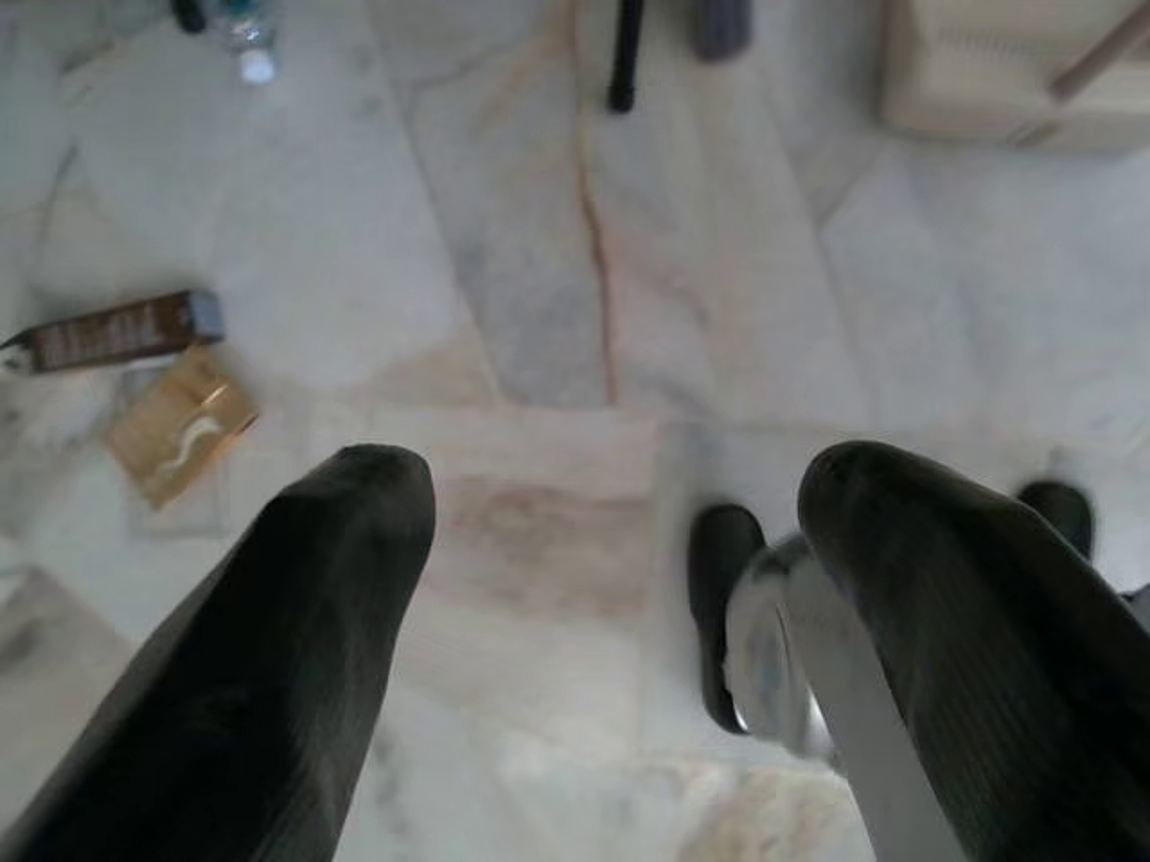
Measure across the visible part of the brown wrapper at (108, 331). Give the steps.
Real span ≈ 5.2 cm
Endpoints: (103, 310), (116, 364)
Span in pixels = √((116 - 103)² + (364 - 310)²) = 56 px
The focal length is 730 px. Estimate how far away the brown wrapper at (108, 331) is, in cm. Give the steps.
Distance from the camera = focal length × real span / span in pixels = 730 × 5.2 / 56 = 67.8 cm
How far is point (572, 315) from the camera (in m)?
0.674
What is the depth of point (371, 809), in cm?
69.9
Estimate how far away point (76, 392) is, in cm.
72.9
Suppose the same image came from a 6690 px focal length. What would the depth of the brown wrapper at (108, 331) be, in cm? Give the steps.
Distance from the camera = focal length × real span / span in pixels = 6690 × 5.2 / 56 = 621.2 cm
